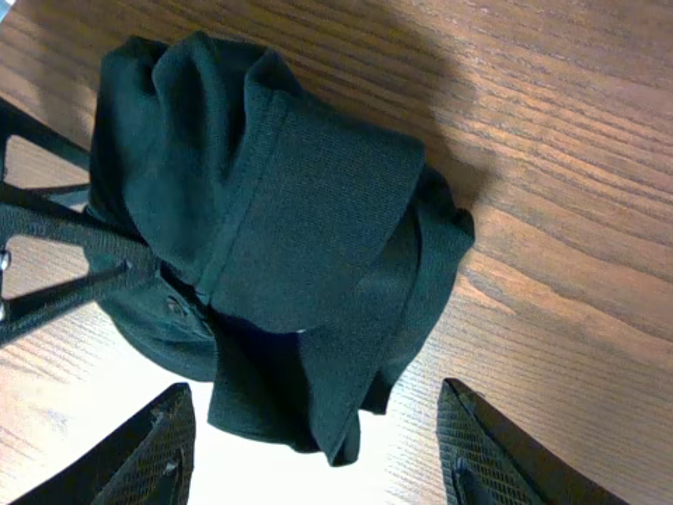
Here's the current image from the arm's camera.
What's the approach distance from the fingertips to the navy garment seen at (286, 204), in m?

The forward offset of the navy garment seen at (286, 204) from the gripper's fingertips along the approach axis is 0.092m.

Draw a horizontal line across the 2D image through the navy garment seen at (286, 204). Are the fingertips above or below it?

The fingertips appear below the navy garment seen at (286, 204) in the 2D image.

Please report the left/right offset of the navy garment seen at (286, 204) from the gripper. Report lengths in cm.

The side-to-side move that centers the gripper on the navy garment seen at (286, 204) is 1.0cm to the left.

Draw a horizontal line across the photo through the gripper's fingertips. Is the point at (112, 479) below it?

Yes.

